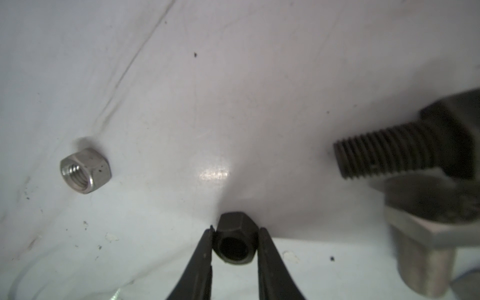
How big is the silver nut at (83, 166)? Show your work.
Actual size ~ 2.3 cm
Edges: (76, 152), (95, 189)
Size in the image = sqrt((95 - 76)**2 + (189 - 152)**2) = 42 px
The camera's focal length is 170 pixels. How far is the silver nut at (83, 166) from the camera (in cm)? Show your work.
Distance = focal length * actual size / size in the image = 170 * 2.3 / 42 = 9.3 cm
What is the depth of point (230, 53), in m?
0.069
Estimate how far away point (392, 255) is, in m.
0.085
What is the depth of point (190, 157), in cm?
9.2
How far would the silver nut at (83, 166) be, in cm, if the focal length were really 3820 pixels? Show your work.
Distance = focal length * actual size / size in the image = 3820 * 2.3 / 42 = 209.2 cm
